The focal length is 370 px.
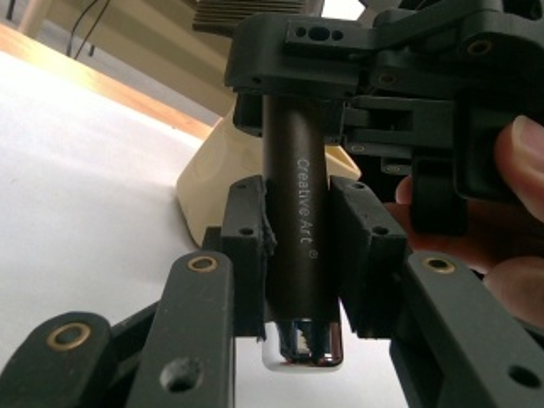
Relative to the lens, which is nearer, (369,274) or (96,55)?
(369,274)

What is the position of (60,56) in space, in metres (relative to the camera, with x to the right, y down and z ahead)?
(-0.227, -0.157, 0.384)

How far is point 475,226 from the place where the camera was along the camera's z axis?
144 mm

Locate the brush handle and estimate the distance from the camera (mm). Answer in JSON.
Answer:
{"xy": [300, 213], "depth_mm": 92}

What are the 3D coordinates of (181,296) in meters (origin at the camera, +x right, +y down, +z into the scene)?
(-0.016, 0.016, 0.062)

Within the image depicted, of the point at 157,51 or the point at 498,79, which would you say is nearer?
the point at 498,79

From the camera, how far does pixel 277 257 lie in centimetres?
9.1

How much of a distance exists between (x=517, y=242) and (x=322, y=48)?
0.108m

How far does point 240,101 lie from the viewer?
141 millimetres

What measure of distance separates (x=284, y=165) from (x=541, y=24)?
0.214 ft

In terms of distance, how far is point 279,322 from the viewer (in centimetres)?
8.5

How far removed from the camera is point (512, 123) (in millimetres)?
100

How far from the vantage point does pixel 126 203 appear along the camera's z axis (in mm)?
250

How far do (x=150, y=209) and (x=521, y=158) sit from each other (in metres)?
0.226

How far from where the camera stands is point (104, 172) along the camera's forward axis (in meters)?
0.258

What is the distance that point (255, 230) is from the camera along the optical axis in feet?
0.256

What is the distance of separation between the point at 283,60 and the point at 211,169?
6.81 inches

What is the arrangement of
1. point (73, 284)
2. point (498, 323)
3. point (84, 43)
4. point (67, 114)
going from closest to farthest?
point (498, 323)
point (73, 284)
point (67, 114)
point (84, 43)
